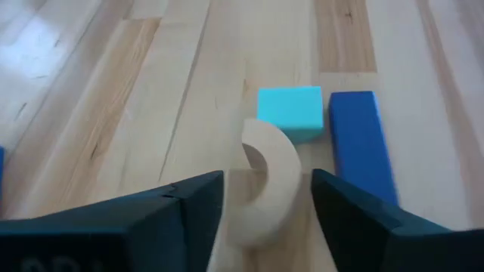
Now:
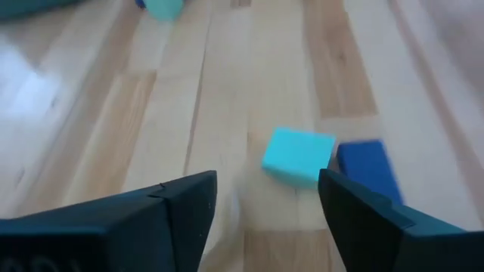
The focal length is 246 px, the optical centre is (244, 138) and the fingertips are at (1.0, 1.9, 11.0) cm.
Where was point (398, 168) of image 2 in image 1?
[387, 124]
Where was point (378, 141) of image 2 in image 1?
[370, 92]
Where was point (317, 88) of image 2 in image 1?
[318, 43]
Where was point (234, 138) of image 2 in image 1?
[229, 89]
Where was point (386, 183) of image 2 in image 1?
[372, 134]
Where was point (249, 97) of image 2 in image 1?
[248, 50]
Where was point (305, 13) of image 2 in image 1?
out of view
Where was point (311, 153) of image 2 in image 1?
[302, 107]
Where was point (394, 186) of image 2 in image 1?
[380, 136]
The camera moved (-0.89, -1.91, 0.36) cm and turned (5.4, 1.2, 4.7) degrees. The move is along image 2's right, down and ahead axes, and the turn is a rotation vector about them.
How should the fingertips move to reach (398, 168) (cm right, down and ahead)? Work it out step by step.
Same point in image 1: (387, 124)
Lens distortion: small
Without the rotation = (387, 124) rotated by (-5.4, -1.2, -4.7) degrees = (379, 136)
Shift in y = 136 − 168 = -32 px
Pixels from centre = 136 − 138 = -2 px
Depth = (focal length × move down − pixels from centre × move ahead) ÷ shift = (246 × (-1.91) − (-2) × 0.36) ÷ (-32) = (-469.86 − (-0.72)) ÷ (-32) = -469.14 ÷ (-32) = 14.7 cm
Right of the camera = (x − centre x) × depth ÷ focal length = (398 − 244) × 14.7 ÷ 246 = 9.2 cm
Down from the camera = (y − centre y) × depth ÷ focal length = (168 − 138) × 14.7 ÷ 246 = 1.8 cm
From the fingertips = (right, down, depth) − fingertips = (9.2, 1.8, 14.7) − (1.0, 1.9, 11.0) = (8.2, -0.1, 3.7) cm
Would the fingertips close on that exact spot? no
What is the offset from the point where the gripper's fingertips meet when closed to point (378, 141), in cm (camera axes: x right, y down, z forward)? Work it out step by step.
Same point in image 1: (370, 92)
Lens distortion: small
Without the rotation = (370, 92) rotated by (-5.4, -1.2, -4.7) degrees = (359, 106)
Shift in y = 106 − 141 = -35 px
Pixels from centre = 106 − 138 = -32 px
Depth = (focal length × move down − pixels from centre × move ahead) ÷ shift = (246 × (-1.91) − (-32) × 0.36) ÷ (-35) = (-469.86 − (-11.52)) ÷ (-35) = -458.34 ÷ (-35) = 13.1 cm
Right of the camera = (x − centre x) × depth ÷ focal length = (378 − 244) × 13.1 ÷ 246 = 7.1 cm
Down from the camera = (y − centre y) × depth ÷ focal length = (141 − 138) × 13.1 ÷ 246 = 0.2 cm
From the fingertips = (right, down, depth) − fingertips = (7.1, 0.2, 13.1) − (1.0, 1.9, 11.0) = (6.1, -1.7, 2.1) cm
Would the fingertips close on that exact spot? no
